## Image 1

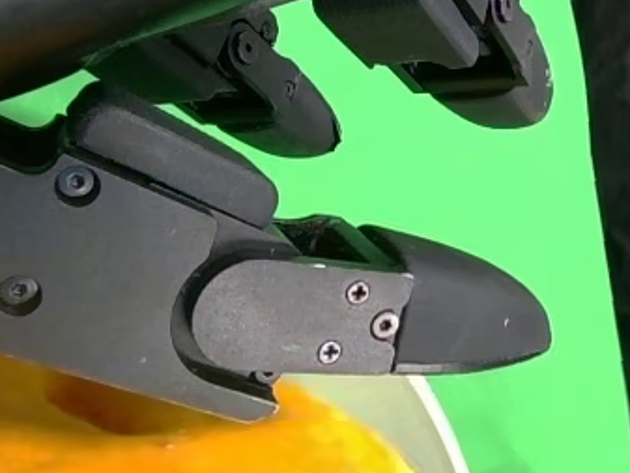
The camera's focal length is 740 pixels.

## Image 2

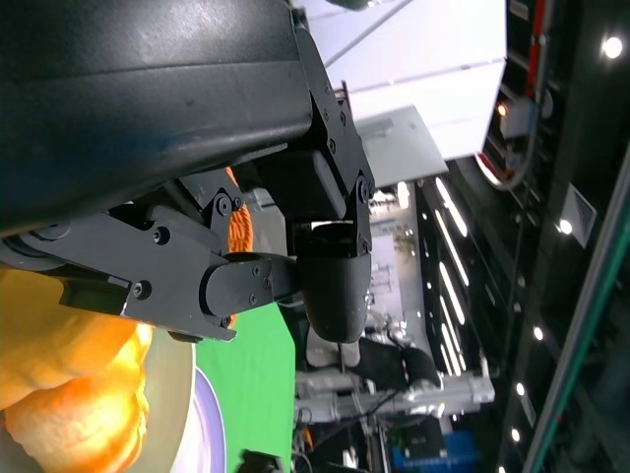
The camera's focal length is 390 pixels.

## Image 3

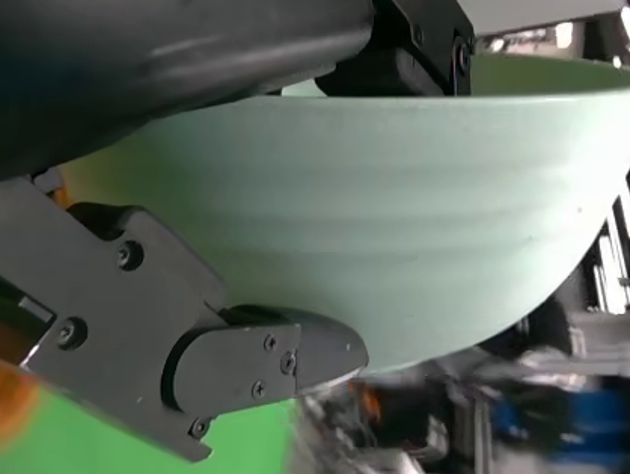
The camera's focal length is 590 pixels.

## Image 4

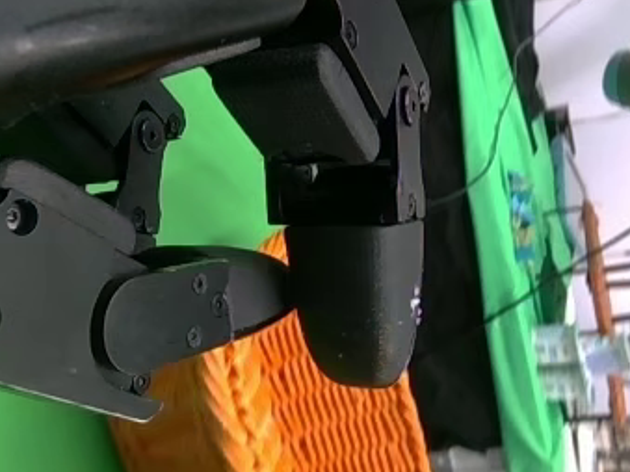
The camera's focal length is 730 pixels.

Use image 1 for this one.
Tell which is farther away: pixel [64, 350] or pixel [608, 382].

Pixel [608, 382].

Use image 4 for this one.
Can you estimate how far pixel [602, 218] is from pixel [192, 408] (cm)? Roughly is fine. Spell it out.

One hundred eighty-eight centimetres.

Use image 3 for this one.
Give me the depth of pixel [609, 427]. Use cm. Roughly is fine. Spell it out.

Four hundred seventy centimetres.

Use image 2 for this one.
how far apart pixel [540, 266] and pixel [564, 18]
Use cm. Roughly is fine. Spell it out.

Two hundred nine centimetres.

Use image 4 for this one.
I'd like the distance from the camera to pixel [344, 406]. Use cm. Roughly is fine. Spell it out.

Forty-five centimetres.

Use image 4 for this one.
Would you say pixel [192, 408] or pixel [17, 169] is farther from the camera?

Pixel [192, 408].

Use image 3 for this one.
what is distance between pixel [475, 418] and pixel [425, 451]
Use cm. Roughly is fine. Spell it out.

Twenty-eight centimetres.

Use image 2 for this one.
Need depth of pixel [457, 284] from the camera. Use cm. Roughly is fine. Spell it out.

Five hundred six centimetres.

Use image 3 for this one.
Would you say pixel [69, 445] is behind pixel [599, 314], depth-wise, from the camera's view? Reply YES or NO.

NO.

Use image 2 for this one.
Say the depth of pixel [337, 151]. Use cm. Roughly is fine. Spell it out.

Twelve centimetres.

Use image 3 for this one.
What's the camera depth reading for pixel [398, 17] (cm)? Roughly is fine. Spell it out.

Fourteen centimetres.

